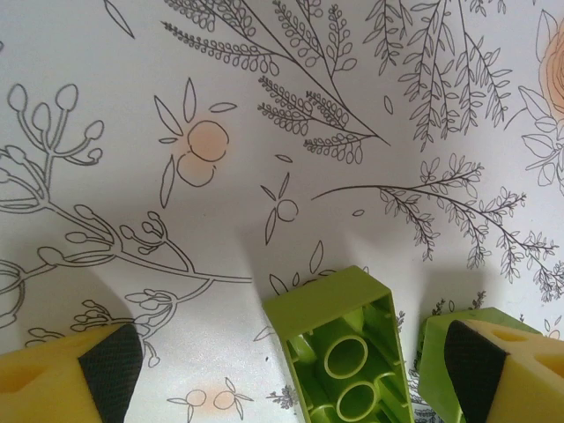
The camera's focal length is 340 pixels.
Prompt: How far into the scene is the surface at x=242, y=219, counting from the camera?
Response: roughly 3.8 inches

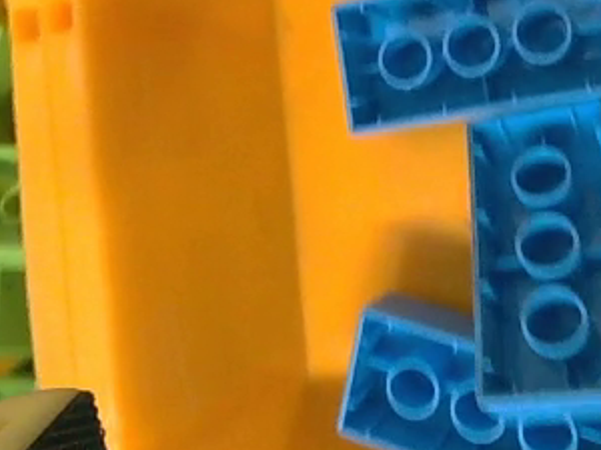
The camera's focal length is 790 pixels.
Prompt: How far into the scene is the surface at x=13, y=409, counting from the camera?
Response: roughly 3.6 inches

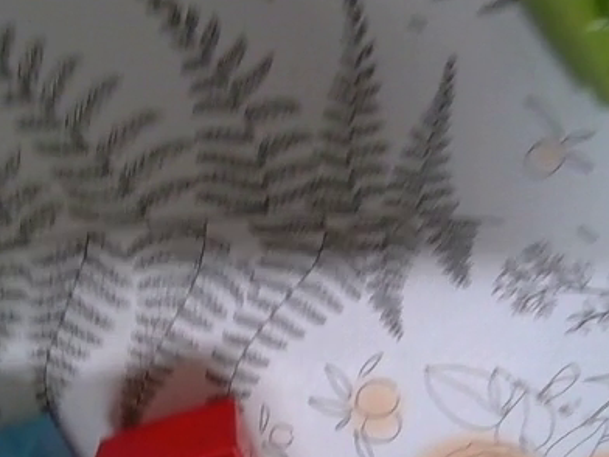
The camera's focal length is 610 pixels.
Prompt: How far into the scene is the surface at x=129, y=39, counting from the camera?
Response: roughly 4.7 inches

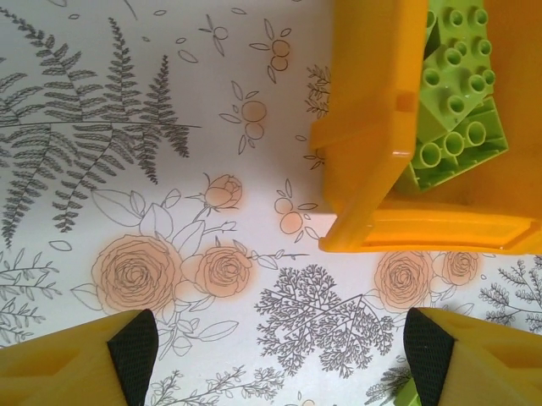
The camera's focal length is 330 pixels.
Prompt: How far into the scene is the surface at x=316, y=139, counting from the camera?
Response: roughly 6.8 inches

